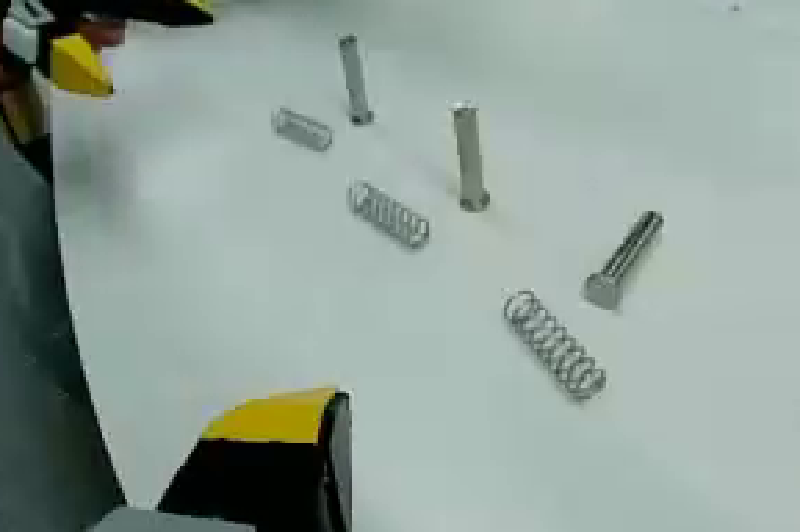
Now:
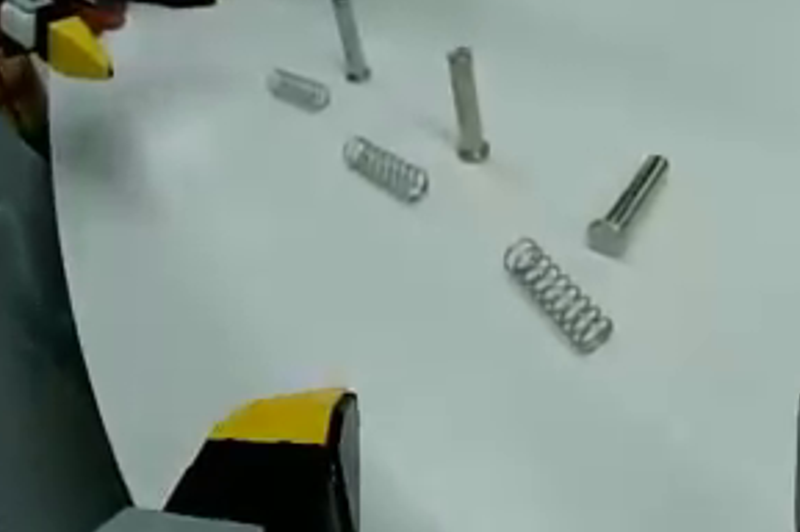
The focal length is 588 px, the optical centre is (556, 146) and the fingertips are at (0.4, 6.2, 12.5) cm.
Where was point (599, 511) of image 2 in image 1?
out of view
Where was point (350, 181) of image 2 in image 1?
[352, 224]
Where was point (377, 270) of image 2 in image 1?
[379, 315]
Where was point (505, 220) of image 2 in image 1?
[504, 270]
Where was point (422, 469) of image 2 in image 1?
[420, 516]
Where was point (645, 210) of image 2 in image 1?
[640, 263]
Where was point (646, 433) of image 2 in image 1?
[638, 480]
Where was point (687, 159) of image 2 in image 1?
[682, 212]
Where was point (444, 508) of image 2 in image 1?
out of view
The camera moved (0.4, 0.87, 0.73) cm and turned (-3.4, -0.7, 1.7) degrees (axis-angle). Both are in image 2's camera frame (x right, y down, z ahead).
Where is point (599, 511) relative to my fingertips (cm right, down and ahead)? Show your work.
Match in image 1: out of view, so can't triangulate
Depth ≈ 15.2 cm
Right of the camera ≈ 1.3 cm
Down from the camera ≈ 11.0 cm
From the fingertips = (right, down, depth) − fingertips = (1.3, 11.0, 15.2) − (0.4, 6.2, 12.5) = (0.9, 4.8, 2.7) cm
Between the fingers? no
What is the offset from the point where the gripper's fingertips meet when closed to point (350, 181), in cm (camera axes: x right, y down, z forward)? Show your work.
Match in image 1: (352, 224)
Lens distortion: small
Without the rotation = (352, 224) rotated by (3.4, 0.7, -1.7) degrees = (363, 194)
Parallax in x = 363 − 350 = 13 px
Pixels from centre = 363 − 556 = -193 px
Depth = (focal length × move right − pixels from centre × move ahead) / parallax = (588 × 0.4 − (-193) × 0.73) / 13 = (235.2 − (-140.89)) / 13 = 376.09 / 13 = 28.9 cm
Right of the camera ≈ -10.6 cm
Down from the camera ≈ 1.8 cm
From the fingertips = (right, down, depth) − fingertips = (-10.6, 1.8, 28.9) − (0.4, 6.2, 12.5) = (-11.0, -4.4, 16.4) cm
Between the fingers? no
